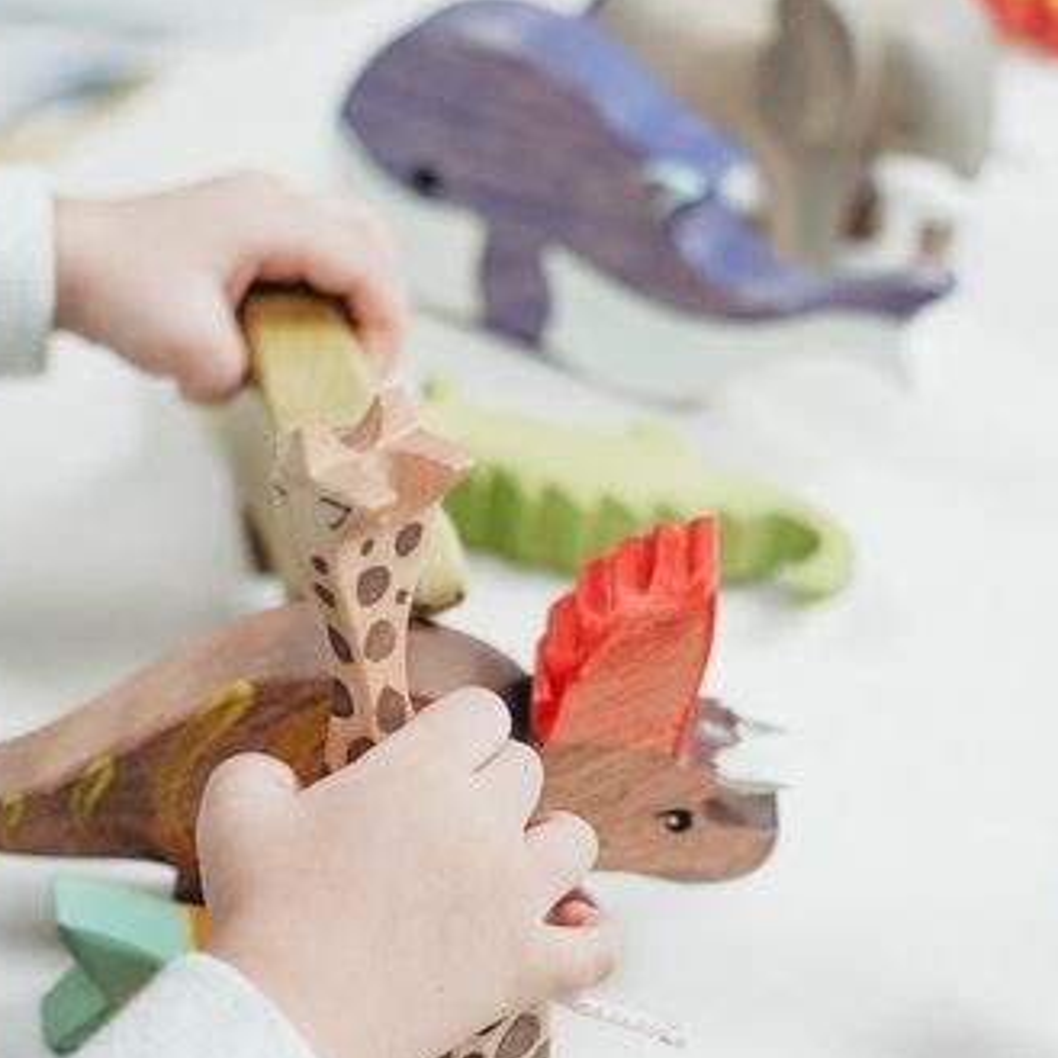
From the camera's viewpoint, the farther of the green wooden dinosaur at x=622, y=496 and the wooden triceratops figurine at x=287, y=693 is the green wooden dinosaur.
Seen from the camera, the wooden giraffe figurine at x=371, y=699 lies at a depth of 31.4 inches.
